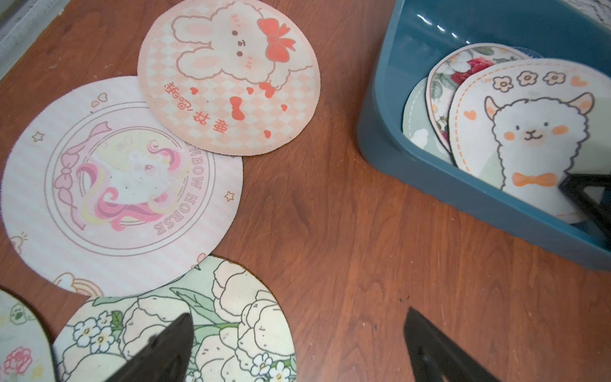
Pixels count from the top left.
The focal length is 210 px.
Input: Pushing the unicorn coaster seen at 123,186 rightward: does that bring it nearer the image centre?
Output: yes
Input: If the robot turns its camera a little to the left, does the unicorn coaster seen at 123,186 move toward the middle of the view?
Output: yes
